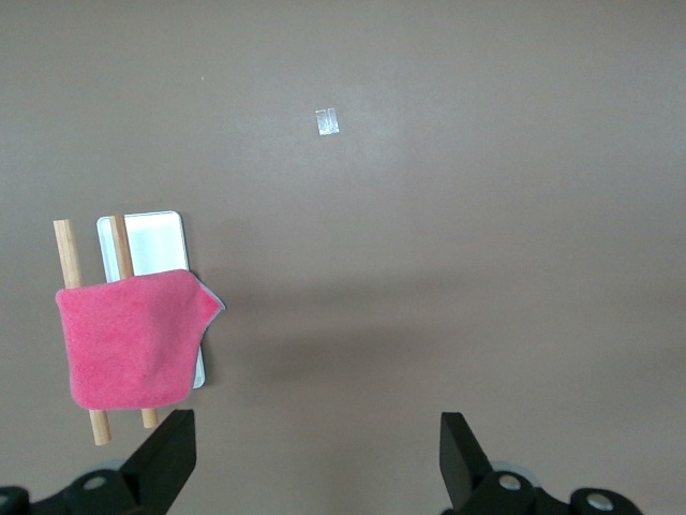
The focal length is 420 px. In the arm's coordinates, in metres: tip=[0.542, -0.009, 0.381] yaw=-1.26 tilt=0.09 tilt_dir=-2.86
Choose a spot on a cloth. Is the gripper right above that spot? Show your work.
Cloth: pixel (134, 329)
Going straight down, the gripper lands at: (339, 256)
Gap right in the picture ≈ -0.218 m
Gap up in the picture ≈ -0.055 m
Picture right, in the arm's axes = (cos(yaw), sin(yaw)) = (cos(-1.26), sin(-1.26)) = (0.306, -0.952)
Picture up, in the arm's axes = (-sin(yaw), cos(yaw)) = (0.952, 0.306)
Move = gap right · picture right + gap up · picture up = -0.218 · (0.306, -0.952) + (-0.055) · (0.952, 0.306) = (-0.119, 0.191) m
Target = tip + move = (0.542, -0.009) + (-0.119, 0.191) = (0.423, 0.182) m
Distance to move = √((-0.119)² + 0.191²) = 0.225 m
Lined up (within 0.02 m)? 0.225 ≥ 0.02, so no
